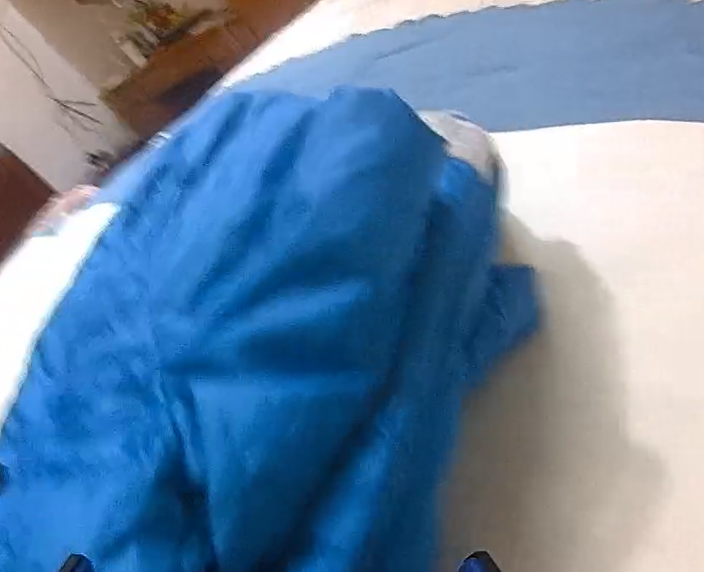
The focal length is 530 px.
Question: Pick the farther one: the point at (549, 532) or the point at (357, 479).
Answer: the point at (549, 532)

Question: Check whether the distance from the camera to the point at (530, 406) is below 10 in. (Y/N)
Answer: Y

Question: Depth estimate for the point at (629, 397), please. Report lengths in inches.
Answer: 5.5 in

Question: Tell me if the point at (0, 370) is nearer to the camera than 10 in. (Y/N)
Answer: N

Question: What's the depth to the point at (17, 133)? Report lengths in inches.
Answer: 90.9 in

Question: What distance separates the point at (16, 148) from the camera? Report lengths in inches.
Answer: 90.8 in

